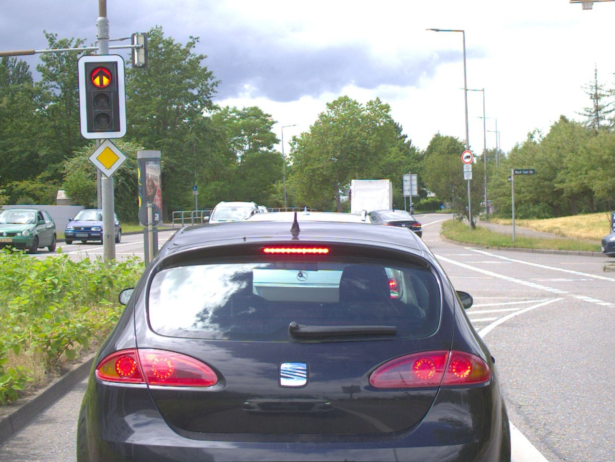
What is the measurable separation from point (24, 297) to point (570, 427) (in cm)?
748

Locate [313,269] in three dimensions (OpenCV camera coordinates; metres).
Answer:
(0.02, 0.15, 5.15)

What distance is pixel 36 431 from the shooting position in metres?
8.93

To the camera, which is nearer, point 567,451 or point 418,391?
point 418,391

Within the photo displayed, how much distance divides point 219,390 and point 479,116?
62.4 metres

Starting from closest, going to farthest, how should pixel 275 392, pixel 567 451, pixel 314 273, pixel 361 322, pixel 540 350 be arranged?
1. pixel 275 392
2. pixel 314 273
3. pixel 361 322
4. pixel 567 451
5. pixel 540 350

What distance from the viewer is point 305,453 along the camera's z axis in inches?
187

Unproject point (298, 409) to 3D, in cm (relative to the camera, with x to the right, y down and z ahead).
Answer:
(-3, 64, 477)

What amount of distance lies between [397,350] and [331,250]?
617 millimetres

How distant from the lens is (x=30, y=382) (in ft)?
30.1

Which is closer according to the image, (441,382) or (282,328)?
(441,382)

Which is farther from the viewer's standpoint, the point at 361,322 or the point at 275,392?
the point at 361,322

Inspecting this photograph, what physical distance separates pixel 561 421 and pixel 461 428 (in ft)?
16.1

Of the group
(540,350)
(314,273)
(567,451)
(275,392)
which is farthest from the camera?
(540,350)

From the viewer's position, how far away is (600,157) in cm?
7261

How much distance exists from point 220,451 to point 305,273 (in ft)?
2.46

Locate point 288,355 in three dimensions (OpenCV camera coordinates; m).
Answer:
(-0.07, 0.46, 4.87)

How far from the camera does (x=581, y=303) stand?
21046 millimetres

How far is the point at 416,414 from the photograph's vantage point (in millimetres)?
4831

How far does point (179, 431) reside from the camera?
481cm

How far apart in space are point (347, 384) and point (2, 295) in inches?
379

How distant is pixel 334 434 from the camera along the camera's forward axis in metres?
4.76

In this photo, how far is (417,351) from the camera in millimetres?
4824
